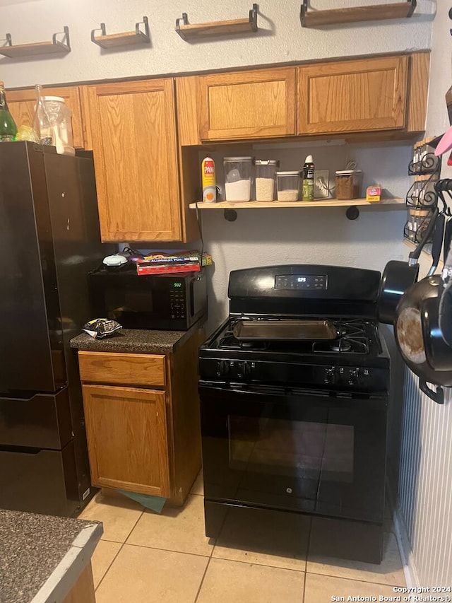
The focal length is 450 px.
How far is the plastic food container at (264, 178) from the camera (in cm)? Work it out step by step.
Edges: (266, 160), (266, 202)
Physical size ≈ 19.2 cm
Size in pixels = 202 - 160 = 42 px
Depth = focal length · physical size / size in pixels = 450 · 19.2 / 42 = 205.7 cm
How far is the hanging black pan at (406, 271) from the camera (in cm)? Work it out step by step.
Edges: (435, 212), (382, 323)
Physical size ≈ 35.5 cm
Size in pixels = √((435 - 382)² + (323 - 212)²) = 123 px
Depth = focal length · physical size / size in pixels = 450 · 35.5 / 123 = 129.9 cm
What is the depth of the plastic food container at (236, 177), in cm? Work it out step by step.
Edges: (237, 156), (237, 202)
Physical size ≈ 21.4 cm
Size in pixels = 202 - 156 = 46 px
Depth = focal length · physical size / size in pixels = 450 · 21.4 / 46 = 209.3 cm
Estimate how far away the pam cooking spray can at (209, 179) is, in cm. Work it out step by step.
Edges: (207, 156), (209, 203)
Physical size ≈ 22.0 cm
Size in pixels = √((209 - 207)² + (203 - 156)²) = 47 px
Depth = focal length · physical size / size in pixels = 450 · 22.0 / 47 = 210.6 cm
